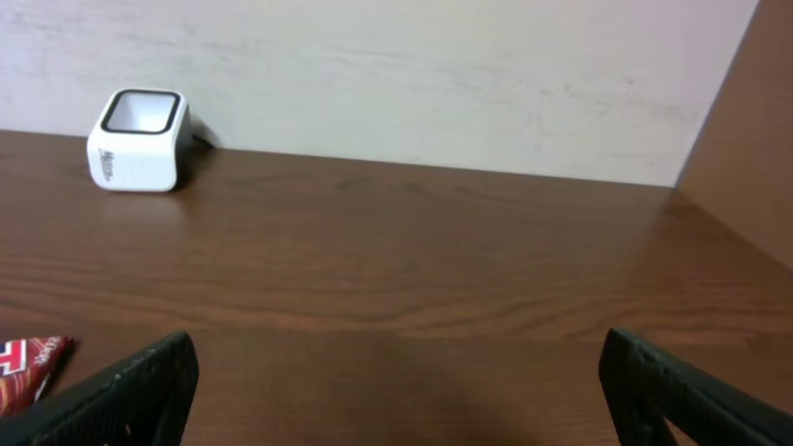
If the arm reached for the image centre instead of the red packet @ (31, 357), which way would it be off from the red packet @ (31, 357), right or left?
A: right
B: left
A
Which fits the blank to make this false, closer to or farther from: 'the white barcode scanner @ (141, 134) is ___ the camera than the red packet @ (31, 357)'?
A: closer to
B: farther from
A
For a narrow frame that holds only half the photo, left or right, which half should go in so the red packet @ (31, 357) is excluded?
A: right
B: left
A
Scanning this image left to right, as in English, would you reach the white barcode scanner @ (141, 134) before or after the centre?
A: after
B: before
B
